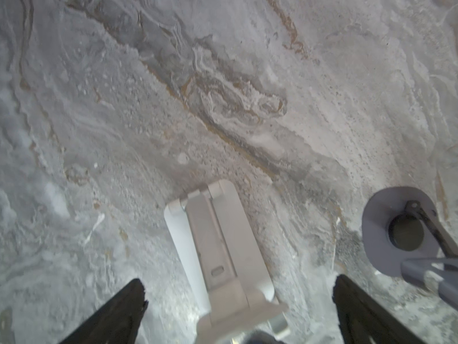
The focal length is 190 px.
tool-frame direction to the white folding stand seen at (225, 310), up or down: down
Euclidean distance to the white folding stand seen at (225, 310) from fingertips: 1.3 inches
